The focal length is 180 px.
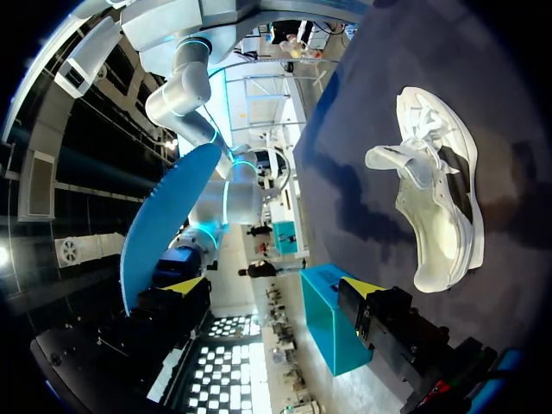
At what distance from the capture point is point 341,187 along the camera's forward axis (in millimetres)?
560

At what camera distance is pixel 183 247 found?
31.7cm

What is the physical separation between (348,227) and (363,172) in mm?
194

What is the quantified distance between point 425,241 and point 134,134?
6149 mm

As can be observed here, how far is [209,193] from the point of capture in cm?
41.0

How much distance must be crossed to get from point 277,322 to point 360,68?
25.051ft

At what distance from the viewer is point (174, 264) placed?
0.249 m

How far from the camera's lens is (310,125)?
725 mm

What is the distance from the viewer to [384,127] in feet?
0.994

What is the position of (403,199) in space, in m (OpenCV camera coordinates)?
(0.159, -0.014, 0.184)

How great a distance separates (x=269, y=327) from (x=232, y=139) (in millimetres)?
6891

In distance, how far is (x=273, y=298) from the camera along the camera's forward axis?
6544mm

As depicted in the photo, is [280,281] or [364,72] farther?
[280,281]

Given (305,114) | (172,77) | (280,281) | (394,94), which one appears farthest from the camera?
(280,281)

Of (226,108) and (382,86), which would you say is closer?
(382,86)

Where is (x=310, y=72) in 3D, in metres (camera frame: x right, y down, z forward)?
(0.528, -1.996, 2.036)

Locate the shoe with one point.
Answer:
(435, 208)

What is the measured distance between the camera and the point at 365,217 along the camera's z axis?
1.471 feet
